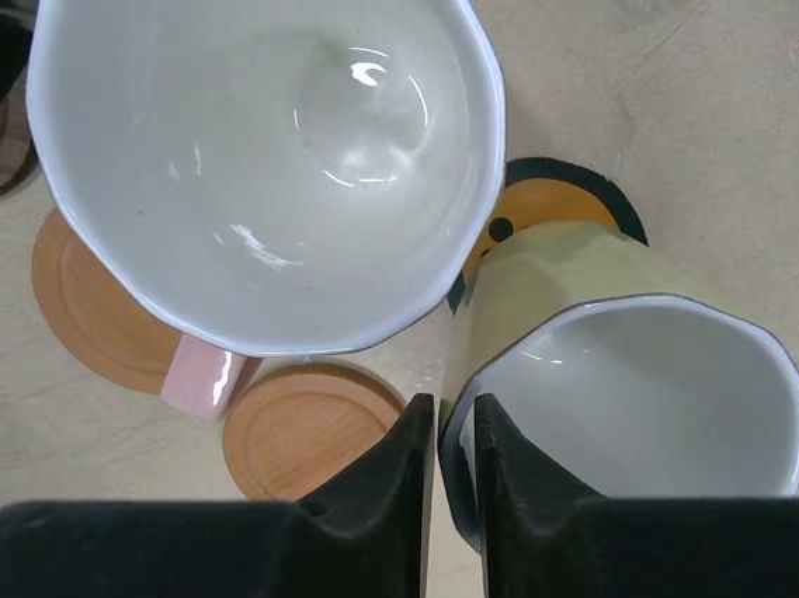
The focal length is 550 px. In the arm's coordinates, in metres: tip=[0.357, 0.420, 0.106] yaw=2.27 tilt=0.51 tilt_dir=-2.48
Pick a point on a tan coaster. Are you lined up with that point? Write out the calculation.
Tan coaster: at (306, 420)
Spot straight below the gripper: (454, 402)
Error right in the picture ≈ -0.065 m
Error up in the picture ≈ -0.052 m
Picture right, in the arm's axes = (cos(yaw), sin(yaw)) = (cos(2.27), sin(2.27)) = (-0.644, 0.765)
Picture up, in the arm's axes = (-sin(yaw), cos(yaw)) = (-0.765, -0.644)
Move = error right * picture right + error up * picture up = -0.065 * (-0.644, 0.765) + (-0.052) * (-0.765, -0.644) = (0.082, -0.016) m
Goal = tip + move = (0.357, 0.420) + (0.082, -0.016) = (0.439, 0.404) m
Distance to move = sqrt(0.082^2 + (-0.016)^2) = 0.084 m
Lined up (within 0.02 m)? 0.084 >= 0.02, so no
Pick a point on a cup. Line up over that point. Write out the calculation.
Cup: at (278, 167)
Spot straight below the gripper: (454, 402)
Error right in the picture ≈ -0.055 m
Error up in the picture ≈ 0.058 m
Picture right, in the arm's axes = (cos(yaw), sin(yaw)) = (cos(2.27), sin(2.27)) = (-0.644, 0.765)
Picture up, in the arm's axes = (-sin(yaw), cos(yaw)) = (-0.765, -0.644)
Move = error right * picture right + error up * picture up = -0.055 * (-0.644, 0.765) + 0.058 * (-0.765, -0.644) = (-0.009, -0.079) m
Goal = tip + move = (0.357, 0.420) + (-0.009, -0.079) = (0.348, 0.341) m
Distance to move = sqrt((-0.009)^2 + (-0.079)^2) = 0.080 m
Lined up before the move (within 0.02 m)? 0.080 >= 0.02, so no
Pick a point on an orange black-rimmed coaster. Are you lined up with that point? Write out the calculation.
Orange black-rimmed coaster: at (548, 190)
Spot straight below the gripper: (454, 402)
Error right in the picture ≈ 0.037 m
Error up in the picture ≈ 0.046 m
Picture right, in the arm's axes = (cos(yaw), sin(yaw)) = (cos(2.27), sin(2.27)) = (-0.644, 0.765)
Picture up, in the arm's axes = (-sin(yaw), cos(yaw)) = (-0.765, -0.644)
Move = error right * picture right + error up * picture up = 0.037 * (-0.644, 0.765) + 0.046 * (-0.765, -0.644) = (-0.059, -0.001) m
Goal = tip + move = (0.357, 0.420) + (-0.059, -0.001) = (0.298, 0.419) m
Distance to move = sqrt((-0.059)^2 + (-0.001)^2) = 0.059 m
Lined up (within 0.02 m)? 0.059 >= 0.02, so no
